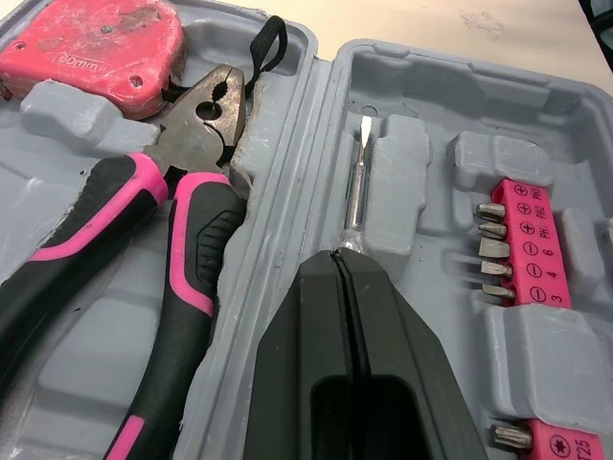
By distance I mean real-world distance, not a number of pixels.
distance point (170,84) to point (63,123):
4.1 centimetres
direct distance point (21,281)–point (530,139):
18.6 centimetres
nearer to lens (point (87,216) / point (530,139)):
Point (87,216)
